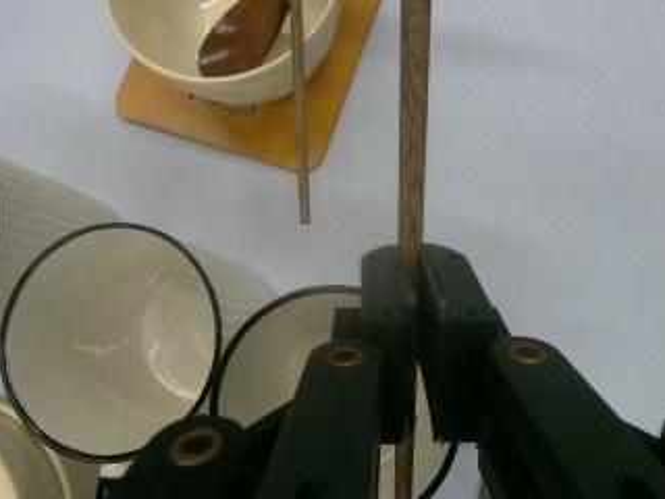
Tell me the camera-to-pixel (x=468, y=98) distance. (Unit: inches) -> 10.5
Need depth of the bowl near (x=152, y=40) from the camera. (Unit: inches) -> 9.8
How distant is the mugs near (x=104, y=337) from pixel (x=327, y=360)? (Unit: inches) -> 7.8
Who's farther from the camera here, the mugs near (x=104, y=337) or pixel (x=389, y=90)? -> pixel (x=389, y=90)
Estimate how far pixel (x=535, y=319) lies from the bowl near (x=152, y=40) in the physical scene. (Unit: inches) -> 10.1
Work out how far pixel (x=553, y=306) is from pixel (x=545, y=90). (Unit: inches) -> 5.1
